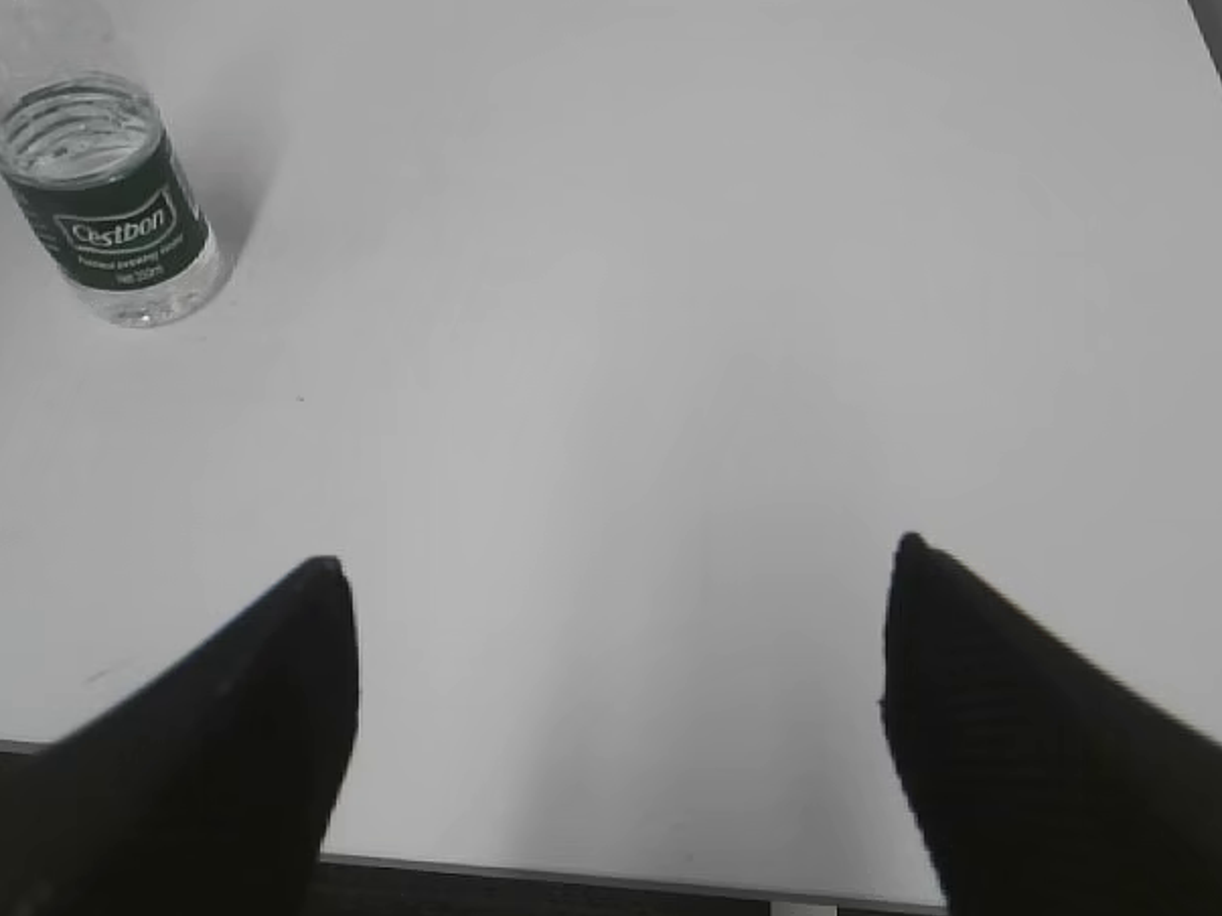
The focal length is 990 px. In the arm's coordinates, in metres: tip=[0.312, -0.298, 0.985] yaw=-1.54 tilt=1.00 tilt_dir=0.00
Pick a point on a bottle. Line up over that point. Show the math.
Bottle: at (71, 132)
Spot straight below the gripper: (589, 881)
Offset right in the picture: about -0.179 m
Offset up in the picture: about 0.228 m
Picture right, in the arm's axes = (cos(yaw), sin(yaw)) = (cos(-1.54), sin(-1.54)) = (0.031, -1.000)
Picture up, in the arm's axes = (-sin(yaw), cos(yaw)) = (1.000, 0.031)
Move = offset right * picture right + offset up * picture up = -0.179 * (0.031, -1.000) + 0.228 * (1.000, 0.031) = (0.222, 0.186) m
New position = tip + move = (0.312, -0.298) + (0.222, 0.186) = (0.534, -0.112) m
Distance to move = sqrt(0.222^2 + 0.186^2) = 0.290 m
Already lined up (within 0.02 m)? 0.290 >= 0.02, so no
